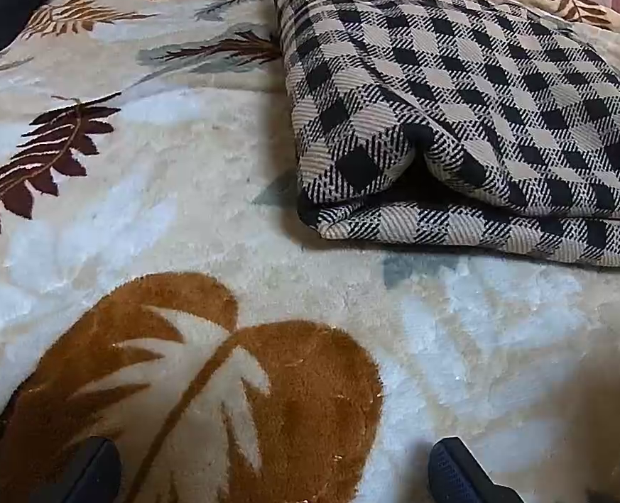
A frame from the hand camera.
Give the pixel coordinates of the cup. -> Not in frame.
how far apart point (304, 429) and the leaf-print blanket near (67, 245)
Give it in cm. No need to be exact. Leave out the unit. -> 12
Give a pixel on the checked garment, and its distance along the optical axis in cm. -> (479, 118), 18 cm
Point (469, 191) nearer to the lens than point (23, 111)? Write 1 for yes and 0 for no. -> 1
